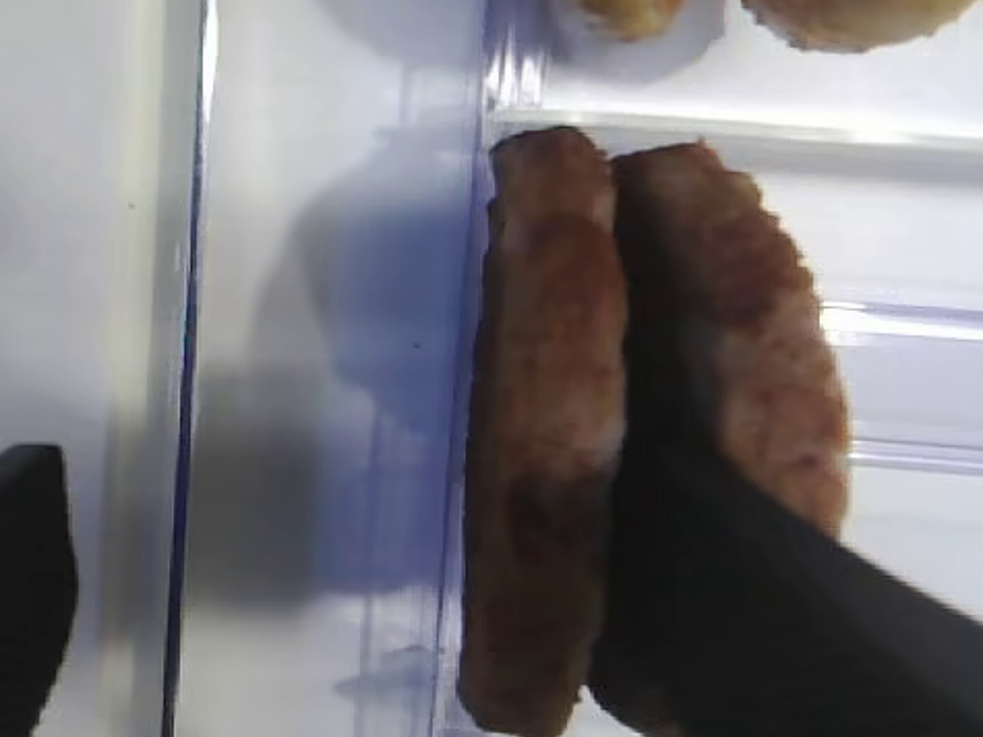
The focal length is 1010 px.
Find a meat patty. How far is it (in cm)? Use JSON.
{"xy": [547, 392], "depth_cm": 11.8}
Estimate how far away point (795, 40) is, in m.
0.166
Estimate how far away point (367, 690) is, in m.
0.226
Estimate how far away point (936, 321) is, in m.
0.211
